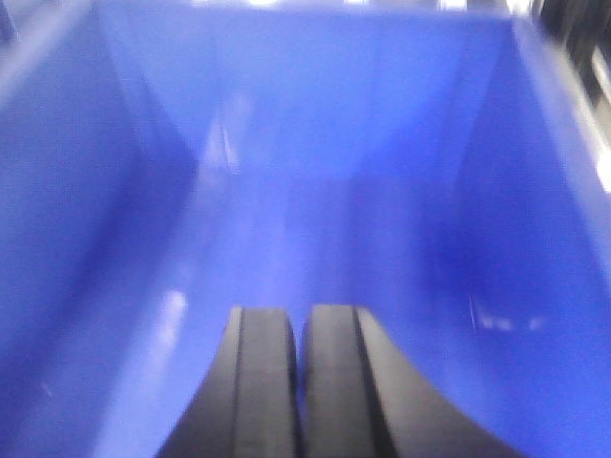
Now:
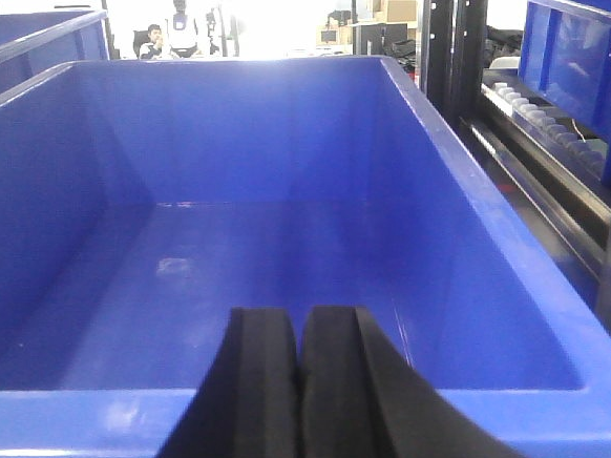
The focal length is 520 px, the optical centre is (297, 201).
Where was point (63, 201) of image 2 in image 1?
[88, 187]
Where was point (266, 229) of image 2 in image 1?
[329, 222]
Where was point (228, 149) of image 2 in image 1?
[289, 113]
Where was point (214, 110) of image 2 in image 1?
[276, 66]
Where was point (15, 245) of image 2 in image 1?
[30, 274]
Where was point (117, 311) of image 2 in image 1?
[154, 343]
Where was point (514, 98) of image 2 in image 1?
out of view
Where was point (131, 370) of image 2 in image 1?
hidden
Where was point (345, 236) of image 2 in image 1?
[427, 246]
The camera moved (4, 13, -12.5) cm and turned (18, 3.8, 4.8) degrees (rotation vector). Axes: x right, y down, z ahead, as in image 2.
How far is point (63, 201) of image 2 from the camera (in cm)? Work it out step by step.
Match in image 1: (88, 187)
Lens distortion: small
With the camera's turn undone = (88, 187) rotated by (-18, -3.8, -4.8) degrees = (42, 378)
Shift in y = 378 − 201 = 177 px
Pixels from centre = 378 − 201 = 177 px
Depth = (focal length × move down − pixels from centre × move ahead) ÷ shift = (520 × 13 − 177 × (-12.5)) ÷ 177 = (6760 − (-2212.5)) ÷ 177 = 8972.5 ÷ 177 = 50.7 cm
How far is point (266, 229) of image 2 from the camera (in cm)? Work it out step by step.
Match in image 1: (329, 222)
Lens distortion: small
With the camera's turn undone = (329, 222) rotated by (-18, -3.8, -4.8) degrees = (304, 392)
Shift in y = 392 − 229 = 163 px
Pixels from centre = 392 − 201 = 191 px
Depth = (focal length × move down − pixels from centre × move ahead) ÷ shift = (520 × 13 − 191 × (-12.5)) ÷ 163 = (6760 − (-2387.5)) ÷ 163 = 9147.5 ÷ 163 = 56.1 cm
